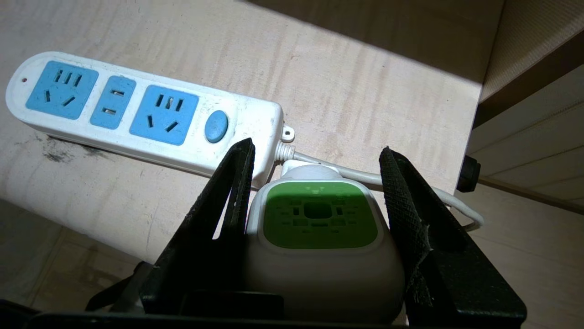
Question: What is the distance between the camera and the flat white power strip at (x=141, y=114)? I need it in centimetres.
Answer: Roughly 17.5 cm.

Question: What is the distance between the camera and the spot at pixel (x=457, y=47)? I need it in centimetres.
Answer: Roughly 22.6 cm.

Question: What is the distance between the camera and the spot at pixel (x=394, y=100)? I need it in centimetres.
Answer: Roughly 21.2 cm.

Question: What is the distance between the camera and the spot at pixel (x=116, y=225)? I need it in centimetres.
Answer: Roughly 19.1 cm.

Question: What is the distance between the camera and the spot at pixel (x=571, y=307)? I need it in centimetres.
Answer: Roughly 94.2 cm.

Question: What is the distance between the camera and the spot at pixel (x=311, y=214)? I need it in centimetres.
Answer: Roughly 9.0 cm.

